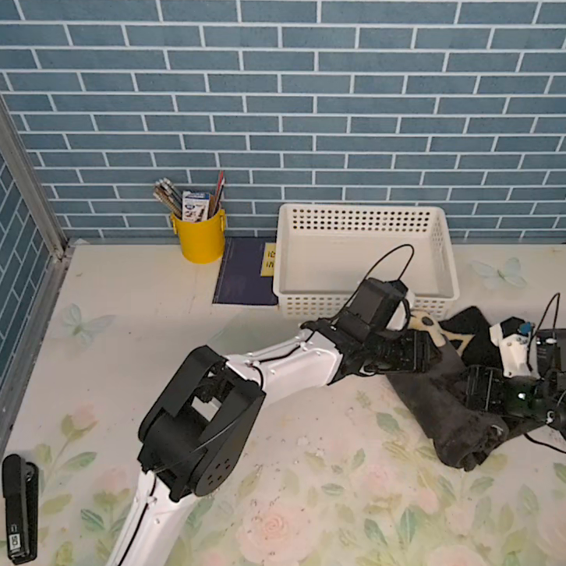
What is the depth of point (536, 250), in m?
1.240
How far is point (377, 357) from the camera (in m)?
0.846
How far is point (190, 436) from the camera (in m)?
0.576
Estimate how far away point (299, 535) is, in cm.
84.9
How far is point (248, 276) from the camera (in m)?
1.162
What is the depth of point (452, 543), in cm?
84.3
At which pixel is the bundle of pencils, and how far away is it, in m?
(163, 189), 1.074 m
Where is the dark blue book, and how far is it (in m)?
(242, 255), 1.197 m
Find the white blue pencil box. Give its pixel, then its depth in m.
(196, 205), 1.072 m
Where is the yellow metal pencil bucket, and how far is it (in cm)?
(201, 242), 116.5 cm
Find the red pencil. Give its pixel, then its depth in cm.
(221, 181), 112.9 cm
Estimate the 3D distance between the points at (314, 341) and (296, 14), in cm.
52.4
